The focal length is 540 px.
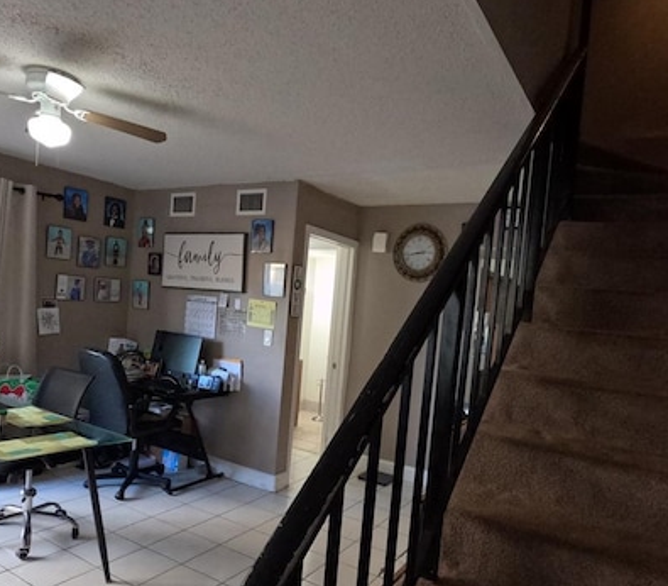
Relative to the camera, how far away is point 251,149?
3.27 m

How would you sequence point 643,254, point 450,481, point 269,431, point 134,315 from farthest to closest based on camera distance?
point 134,315 → point 269,431 → point 643,254 → point 450,481

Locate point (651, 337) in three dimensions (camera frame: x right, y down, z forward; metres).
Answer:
(1.14, 0.17, 1.93)

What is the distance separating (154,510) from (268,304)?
160 cm

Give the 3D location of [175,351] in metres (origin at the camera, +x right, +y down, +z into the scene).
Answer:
(-1.27, 0.48, 4.23)

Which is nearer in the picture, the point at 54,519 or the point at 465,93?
the point at 465,93

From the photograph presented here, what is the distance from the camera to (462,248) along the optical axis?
136 cm

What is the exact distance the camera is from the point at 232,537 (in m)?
3.03

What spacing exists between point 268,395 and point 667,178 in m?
2.87

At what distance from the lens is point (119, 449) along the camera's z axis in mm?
3320

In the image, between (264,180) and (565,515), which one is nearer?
(565,515)

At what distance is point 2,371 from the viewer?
12.2 ft

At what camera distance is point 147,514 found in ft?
10.6

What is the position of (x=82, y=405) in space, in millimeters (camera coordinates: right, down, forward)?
(-1595, 720, 3318)

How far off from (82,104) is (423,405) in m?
2.35

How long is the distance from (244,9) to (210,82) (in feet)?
2.06

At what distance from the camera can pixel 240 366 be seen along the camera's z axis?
4079 mm

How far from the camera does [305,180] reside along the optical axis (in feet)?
12.9

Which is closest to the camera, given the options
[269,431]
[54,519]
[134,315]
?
[54,519]

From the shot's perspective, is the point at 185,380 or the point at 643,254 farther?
the point at 185,380

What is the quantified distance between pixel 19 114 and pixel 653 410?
3.22 metres

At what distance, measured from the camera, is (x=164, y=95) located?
2496 mm

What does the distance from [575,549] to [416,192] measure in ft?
10.2
